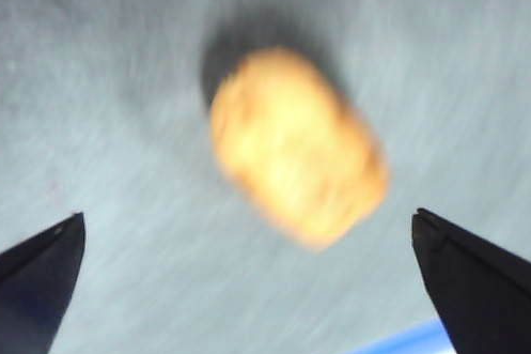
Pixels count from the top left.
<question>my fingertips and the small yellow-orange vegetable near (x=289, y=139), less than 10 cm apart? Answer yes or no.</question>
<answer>Yes</answer>
